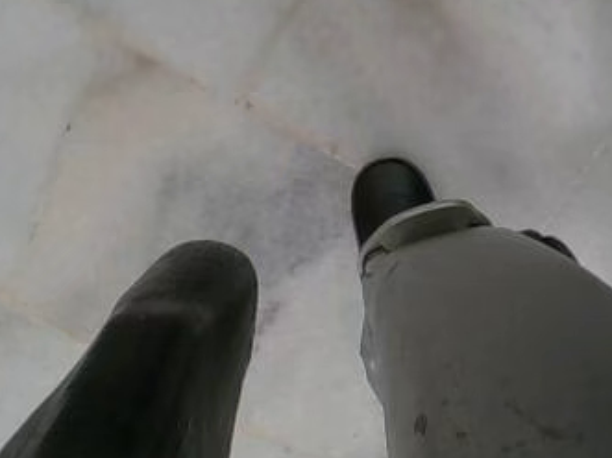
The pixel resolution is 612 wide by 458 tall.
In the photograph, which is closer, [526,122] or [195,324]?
[195,324]

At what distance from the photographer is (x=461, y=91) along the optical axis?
0.609 m

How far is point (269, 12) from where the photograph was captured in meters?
0.615

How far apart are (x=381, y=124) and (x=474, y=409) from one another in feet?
1.679

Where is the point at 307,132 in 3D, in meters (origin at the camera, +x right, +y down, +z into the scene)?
(0.003, -0.081, 0.629)

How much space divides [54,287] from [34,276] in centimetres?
2.0

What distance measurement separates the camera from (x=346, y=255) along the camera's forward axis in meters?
0.643

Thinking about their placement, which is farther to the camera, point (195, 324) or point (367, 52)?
point (367, 52)

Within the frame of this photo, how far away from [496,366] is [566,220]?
1.720 ft

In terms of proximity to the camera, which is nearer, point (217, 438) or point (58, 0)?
point (217, 438)

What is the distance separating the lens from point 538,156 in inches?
24.09

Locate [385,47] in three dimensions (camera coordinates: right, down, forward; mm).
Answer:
(66, -149, 609)

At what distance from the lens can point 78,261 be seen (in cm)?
67.3

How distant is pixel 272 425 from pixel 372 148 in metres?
0.261

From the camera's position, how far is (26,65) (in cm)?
64.8

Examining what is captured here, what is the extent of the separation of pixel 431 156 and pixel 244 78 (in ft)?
0.549

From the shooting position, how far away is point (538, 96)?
1.979ft

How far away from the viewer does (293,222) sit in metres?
0.644

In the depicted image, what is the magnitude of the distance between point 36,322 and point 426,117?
1.258 ft

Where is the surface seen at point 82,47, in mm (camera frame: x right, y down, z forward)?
(-182, -150, 639)

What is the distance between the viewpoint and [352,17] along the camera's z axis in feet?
1.995
